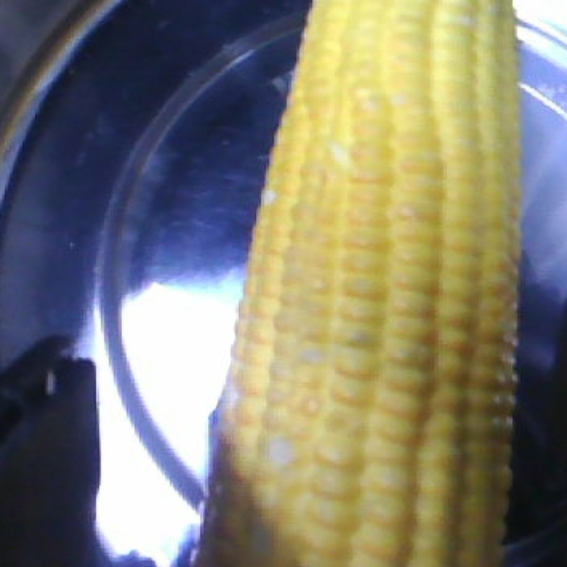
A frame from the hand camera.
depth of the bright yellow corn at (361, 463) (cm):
9.7
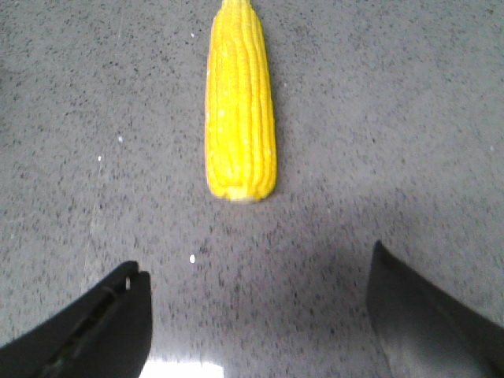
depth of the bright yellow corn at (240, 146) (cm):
26.1
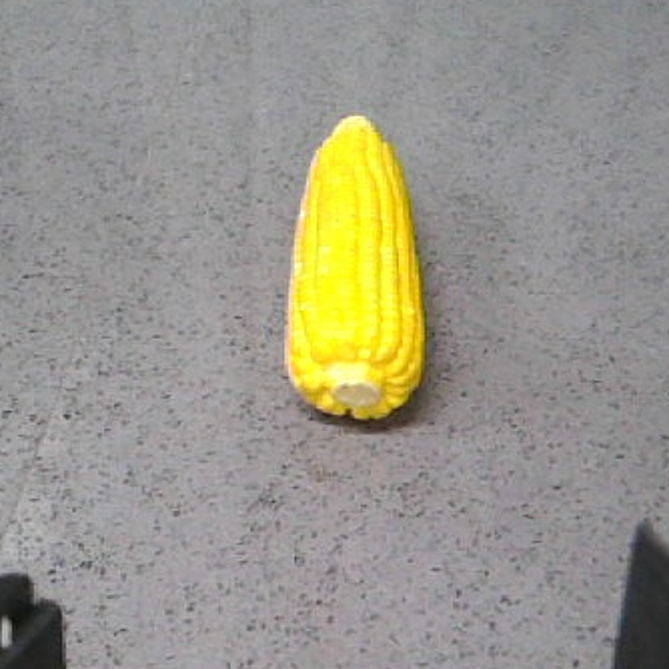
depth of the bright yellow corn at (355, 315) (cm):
34.9
